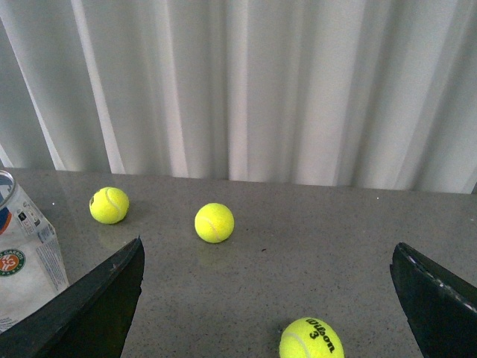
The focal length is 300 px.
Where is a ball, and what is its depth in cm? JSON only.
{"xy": [214, 218], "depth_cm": 49.7}
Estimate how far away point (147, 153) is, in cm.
73.6
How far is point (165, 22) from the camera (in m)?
0.539
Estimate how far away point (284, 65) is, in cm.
59.2
